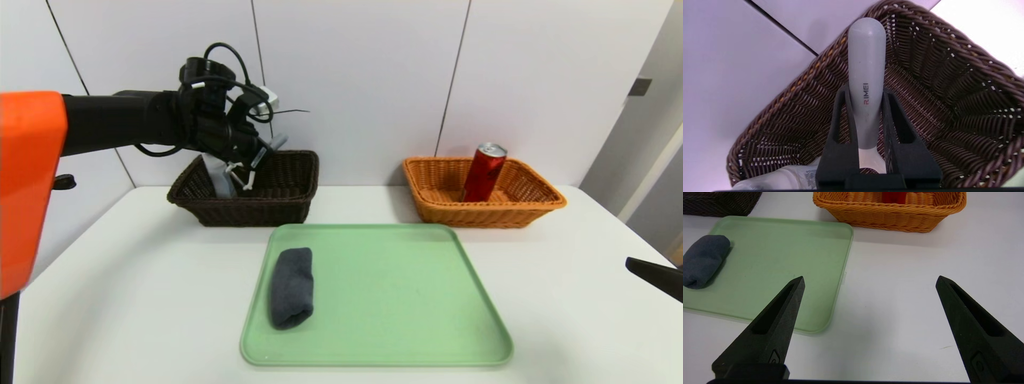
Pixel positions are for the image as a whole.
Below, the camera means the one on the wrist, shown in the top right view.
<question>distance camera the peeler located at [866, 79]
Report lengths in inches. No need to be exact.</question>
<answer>The peeler located at [866, 79] appears at a camera distance of 4 inches.</answer>
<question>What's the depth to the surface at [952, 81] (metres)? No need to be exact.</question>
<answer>The z-distance from the camera to the surface at [952, 81] is 0.19 metres.</answer>
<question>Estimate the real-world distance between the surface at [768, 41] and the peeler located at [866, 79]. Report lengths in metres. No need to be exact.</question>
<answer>As the crow flies, the surface at [768, 41] to the peeler located at [866, 79] is 0.11 metres.</answer>
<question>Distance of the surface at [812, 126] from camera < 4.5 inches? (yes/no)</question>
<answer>no</answer>
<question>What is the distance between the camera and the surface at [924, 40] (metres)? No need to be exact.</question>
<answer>Looking through the camera, the surface at [924, 40] is about 0.18 metres away.</answer>
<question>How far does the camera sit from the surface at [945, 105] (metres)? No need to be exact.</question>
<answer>Relative to the camera, the surface at [945, 105] sits at a depth of 0.23 metres.</answer>
